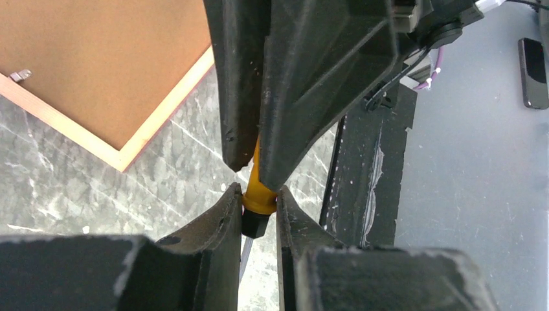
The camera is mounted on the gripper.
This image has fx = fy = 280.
Using depth, how far is the spot at (331, 61) from the spot at (404, 50) in millimeters? I'd say 363 millimeters.
Estimate how far from the lens the spot at (210, 216) is. In millimeters, please. I'd say 98 millimeters.
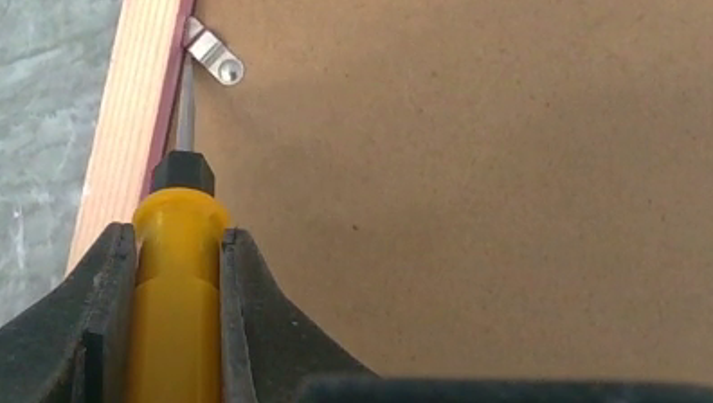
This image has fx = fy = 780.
Using depth, how far is the spot at (508, 103) from the spot at (620, 268) in millimeters? I'd say 45 millimeters.
Estimate how far from the lens the spot at (301, 214) is. In millimeters, please. I'd say 198 millimeters.
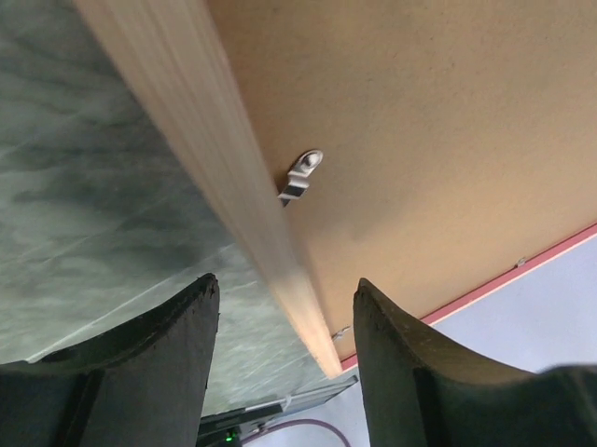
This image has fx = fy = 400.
Using depth, how far is the spot at (206, 404) from the spot at (367, 157) in millimeters? I'd say 292 millimeters.
Estimate how far from the lens the spot at (94, 144) is. In millimeters, please. I'd say 88 millimeters.
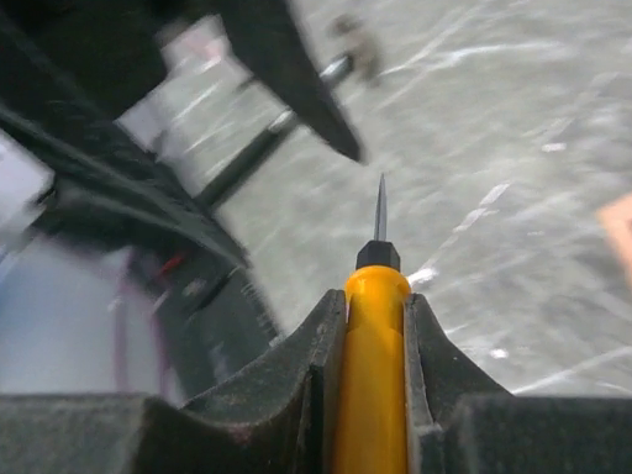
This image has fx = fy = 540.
Using depth, how far is the spot at (422, 157) from the spot at (31, 369) in millimeters? I'd say 585 millimeters.
Estimate how far from the lens the spot at (342, 240) is. In millimeters, please. I'd say 447 millimeters.
